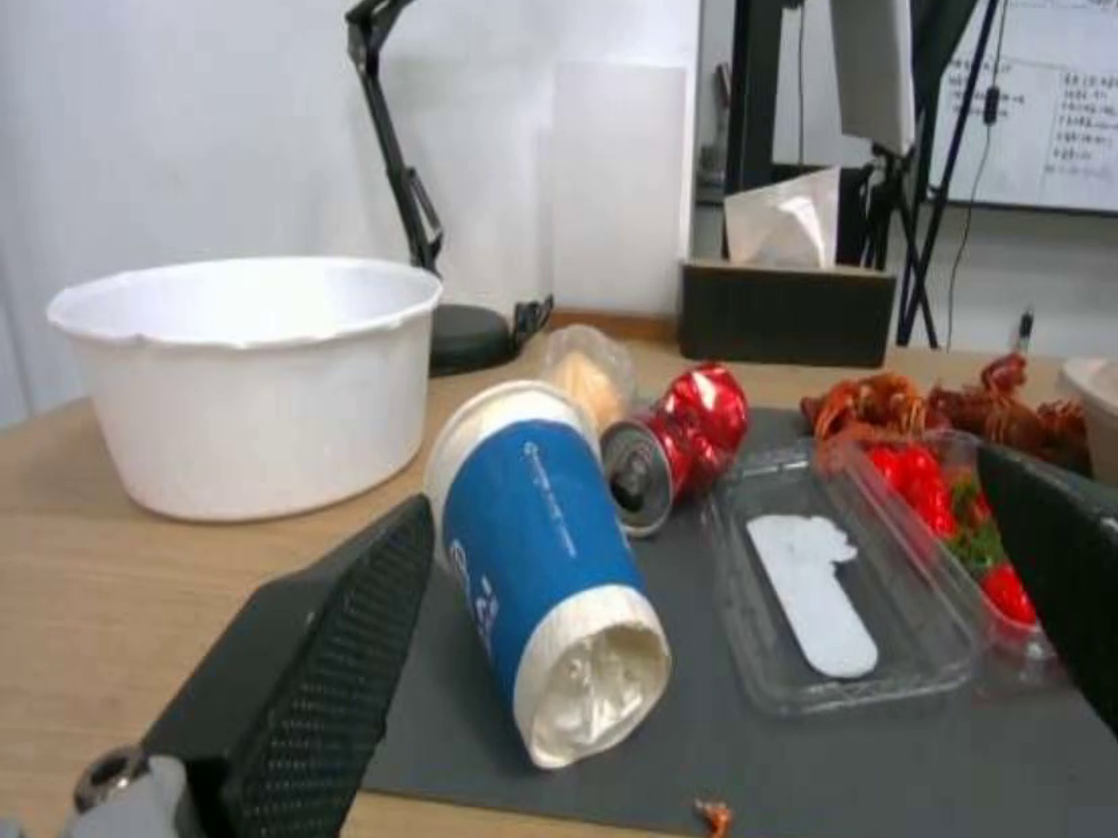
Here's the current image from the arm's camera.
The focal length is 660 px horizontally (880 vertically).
Teleop here, how wide is the blue paper cup so I can set the jaws, in cm? Answer in a sentence. A gripper closing on the blue paper cup needs an opening of about 6.7 centimeters.
How far is the blue paper cup from where the picture was taken, in cm? Answer in a sentence. The camera is separated from the blue paper cup by 24.6 centimeters.
